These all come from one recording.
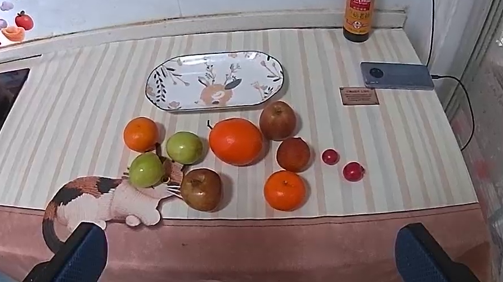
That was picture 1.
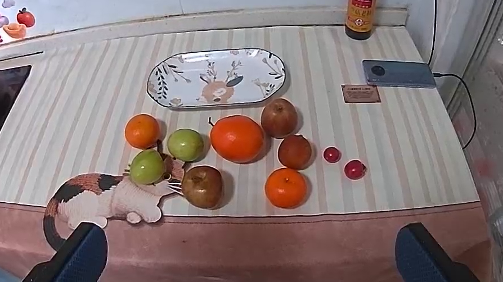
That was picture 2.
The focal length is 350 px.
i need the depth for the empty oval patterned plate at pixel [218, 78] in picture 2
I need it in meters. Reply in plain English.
The empty oval patterned plate at pixel [218, 78] in picture 2 sits 0.693 m from the camera.
